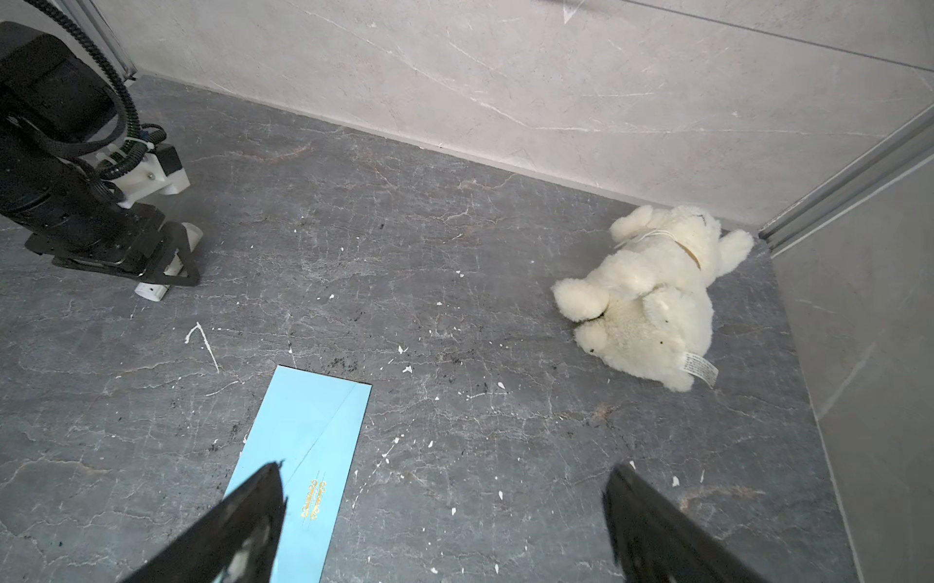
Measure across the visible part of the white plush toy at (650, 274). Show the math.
Real size ≈ 20.3 cm
Endpoints: (623, 371), (668, 210)
Size in the image = √((668 - 623)² + (371 - 210)²) = 167 px
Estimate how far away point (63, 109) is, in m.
0.251
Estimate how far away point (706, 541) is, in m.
0.063
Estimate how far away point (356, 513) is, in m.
0.318
